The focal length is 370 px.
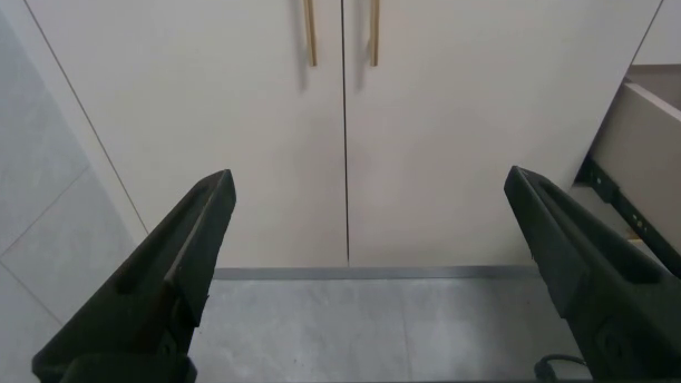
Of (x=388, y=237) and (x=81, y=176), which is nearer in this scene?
(x=81, y=176)

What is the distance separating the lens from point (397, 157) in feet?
2.066

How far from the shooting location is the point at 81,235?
609mm

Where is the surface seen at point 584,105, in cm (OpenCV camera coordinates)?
(38.1, -13.5, 55.9)

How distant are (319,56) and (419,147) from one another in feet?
0.735

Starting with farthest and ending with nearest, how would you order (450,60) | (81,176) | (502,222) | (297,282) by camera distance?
(297,282) > (502,222) > (81,176) > (450,60)

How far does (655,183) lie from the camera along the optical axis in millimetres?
490

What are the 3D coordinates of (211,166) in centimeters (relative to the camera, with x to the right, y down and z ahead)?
(-22.7, -4.3, 63.7)

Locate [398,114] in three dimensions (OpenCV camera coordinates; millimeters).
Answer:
(91, -122, 576)

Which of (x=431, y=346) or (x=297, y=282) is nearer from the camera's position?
(x=431, y=346)

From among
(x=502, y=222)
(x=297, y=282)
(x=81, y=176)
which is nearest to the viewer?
(x=81, y=176)

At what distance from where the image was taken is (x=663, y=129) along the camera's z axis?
18.85 inches

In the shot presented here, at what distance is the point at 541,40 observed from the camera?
49.9 centimetres

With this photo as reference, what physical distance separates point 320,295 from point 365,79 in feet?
1.851

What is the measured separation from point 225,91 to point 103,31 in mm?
173

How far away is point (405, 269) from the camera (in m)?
0.910

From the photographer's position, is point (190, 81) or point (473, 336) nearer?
point (190, 81)

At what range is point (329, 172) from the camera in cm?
65.0

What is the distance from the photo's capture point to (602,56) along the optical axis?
0.510 m

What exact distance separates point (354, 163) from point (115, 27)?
1.308 feet

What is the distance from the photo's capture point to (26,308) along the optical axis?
1.648 feet

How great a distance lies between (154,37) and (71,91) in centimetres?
17.0

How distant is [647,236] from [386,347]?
523 millimetres
